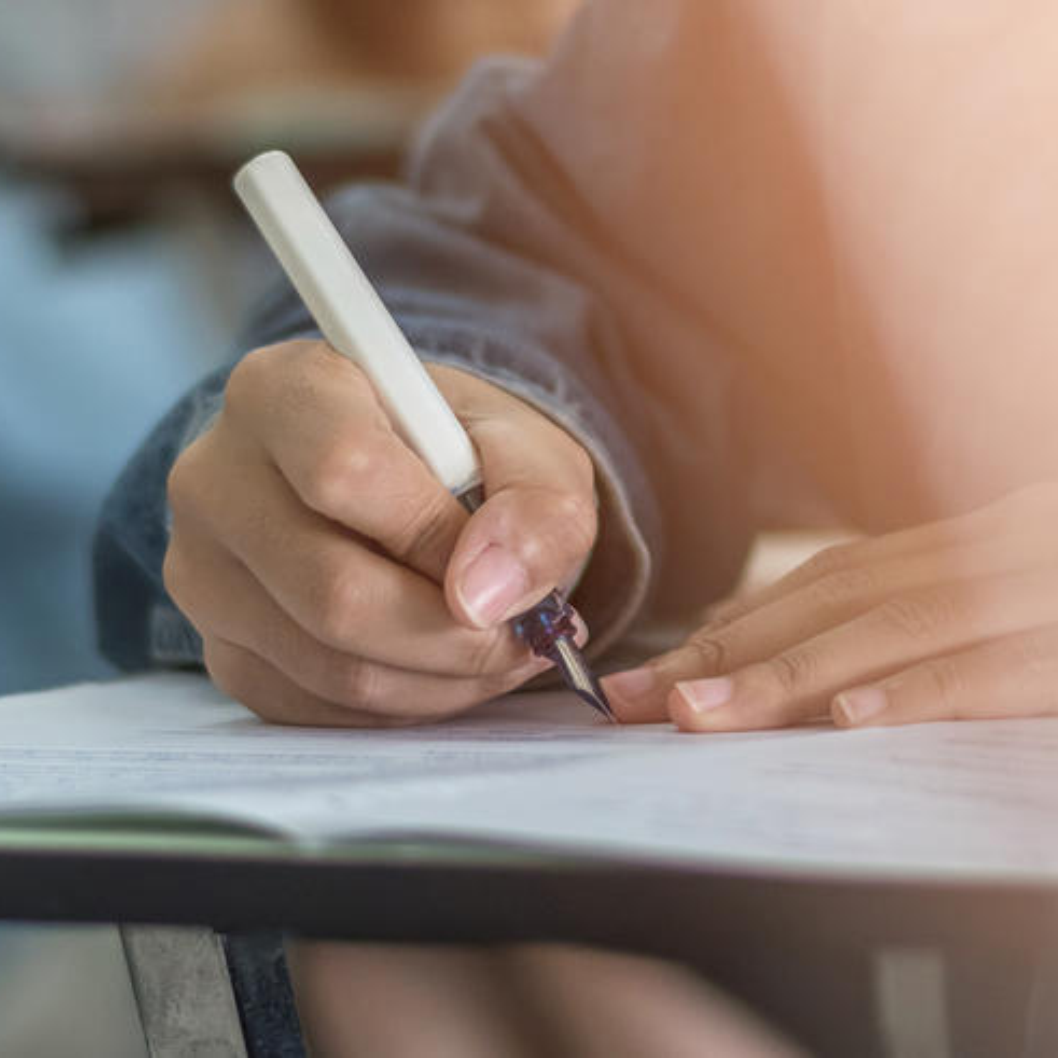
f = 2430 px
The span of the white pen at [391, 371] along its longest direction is 5.2 inches.
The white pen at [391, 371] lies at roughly 18.9 inches from the camera.
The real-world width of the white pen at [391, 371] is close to 0.4 inches.
